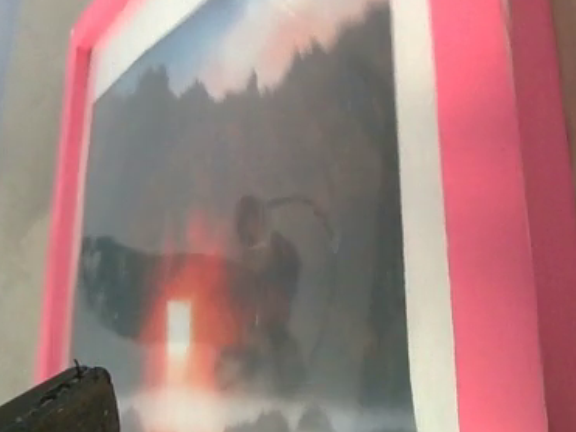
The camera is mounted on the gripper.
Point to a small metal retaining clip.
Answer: There isn't a small metal retaining clip in this view.
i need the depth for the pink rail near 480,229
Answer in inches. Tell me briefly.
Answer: 4.8 in, roughly.
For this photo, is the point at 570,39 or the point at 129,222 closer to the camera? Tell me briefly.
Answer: The point at 570,39, I think.
